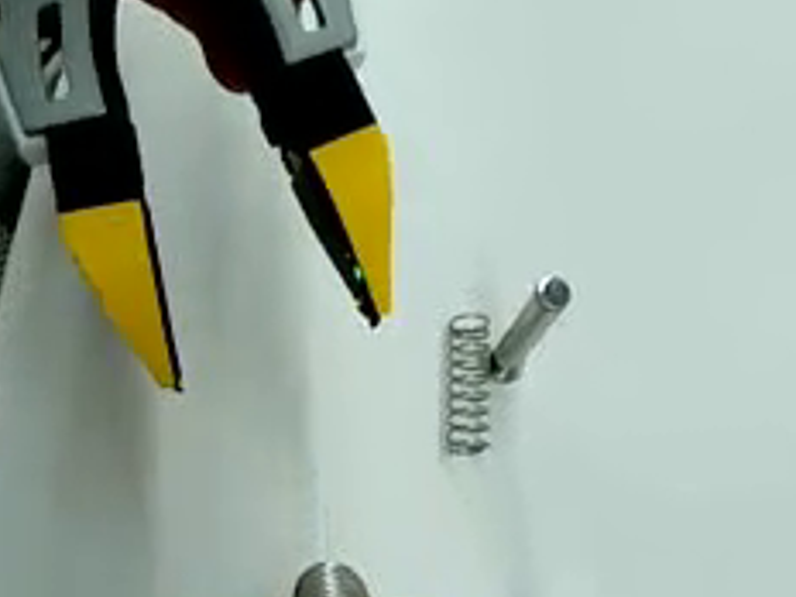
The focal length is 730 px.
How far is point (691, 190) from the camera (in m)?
0.324
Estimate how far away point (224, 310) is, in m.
0.269
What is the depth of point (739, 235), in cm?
31.3
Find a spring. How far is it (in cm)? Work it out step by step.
Position in the image: (468, 372)
Edges: (468, 313), (468, 454)
Apparent size = 454 − 313 = 141 px
Actual size ≈ 5.3 cm
Distance from the camera = focal length × actual size ÷ apparent size = 730 × 5.3 ÷ 141 = 27.4 cm
